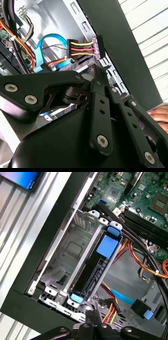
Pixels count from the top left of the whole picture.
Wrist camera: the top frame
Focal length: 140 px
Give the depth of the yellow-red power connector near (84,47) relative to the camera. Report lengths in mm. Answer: That's 163 millimeters.
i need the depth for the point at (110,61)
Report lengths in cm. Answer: Roughly 17.5 centimeters from the viewpoint.
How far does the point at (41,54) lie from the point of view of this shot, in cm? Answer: It's roughly 14.6 centimeters from the lens.
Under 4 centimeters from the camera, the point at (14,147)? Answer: no
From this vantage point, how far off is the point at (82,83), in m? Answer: Close to 0.112 meters.
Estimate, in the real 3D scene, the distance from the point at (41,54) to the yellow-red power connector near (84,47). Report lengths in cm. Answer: Estimated: 5.0 centimeters.
